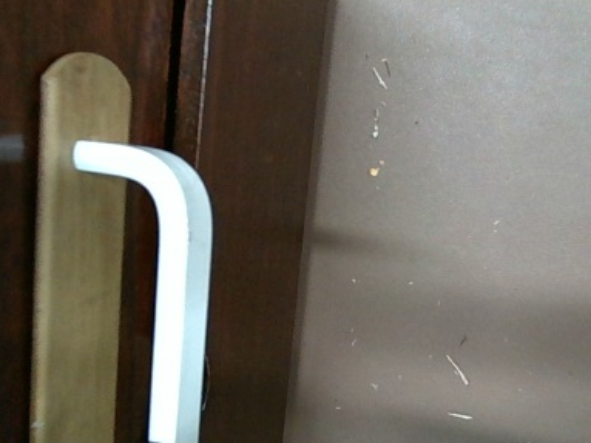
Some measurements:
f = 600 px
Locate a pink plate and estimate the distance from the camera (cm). Not visible
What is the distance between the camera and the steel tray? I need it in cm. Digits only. Not found
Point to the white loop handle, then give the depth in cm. (181,323), 14 centimetres
